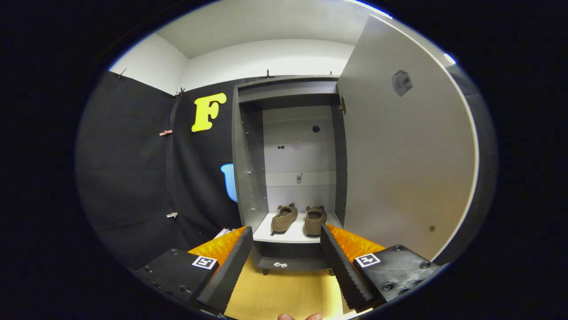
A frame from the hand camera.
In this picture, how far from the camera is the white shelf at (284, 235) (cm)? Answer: 48
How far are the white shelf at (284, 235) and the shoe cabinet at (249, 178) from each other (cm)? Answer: 28
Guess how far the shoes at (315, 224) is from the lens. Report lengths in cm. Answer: 47
